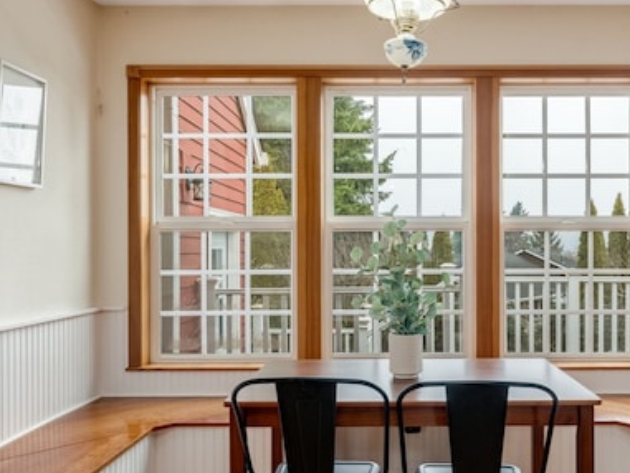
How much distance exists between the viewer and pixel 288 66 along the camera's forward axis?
3.66 m

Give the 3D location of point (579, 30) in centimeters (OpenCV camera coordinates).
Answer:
(142, -110, 350)

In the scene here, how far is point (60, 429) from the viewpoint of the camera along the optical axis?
10.1ft

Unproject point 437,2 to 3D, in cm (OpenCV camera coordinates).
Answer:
(40, -77, 220)

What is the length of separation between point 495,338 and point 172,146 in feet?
6.82

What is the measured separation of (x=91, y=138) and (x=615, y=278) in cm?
294

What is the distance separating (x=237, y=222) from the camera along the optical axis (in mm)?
3766

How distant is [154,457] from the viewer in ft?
10.4

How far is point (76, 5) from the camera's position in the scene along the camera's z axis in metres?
3.58

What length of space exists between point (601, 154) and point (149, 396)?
2.80 meters

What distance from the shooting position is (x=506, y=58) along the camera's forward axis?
139 inches

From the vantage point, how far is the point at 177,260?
12.6 ft

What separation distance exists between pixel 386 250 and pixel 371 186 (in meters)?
1.17

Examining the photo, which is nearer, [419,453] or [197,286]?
[419,453]

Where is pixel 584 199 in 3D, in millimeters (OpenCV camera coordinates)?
(1495, -209, 3577)

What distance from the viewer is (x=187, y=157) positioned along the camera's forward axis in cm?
387

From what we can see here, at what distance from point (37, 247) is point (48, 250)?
11 centimetres

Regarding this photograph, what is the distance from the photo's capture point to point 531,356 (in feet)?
11.7

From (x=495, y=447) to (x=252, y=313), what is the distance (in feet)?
6.94
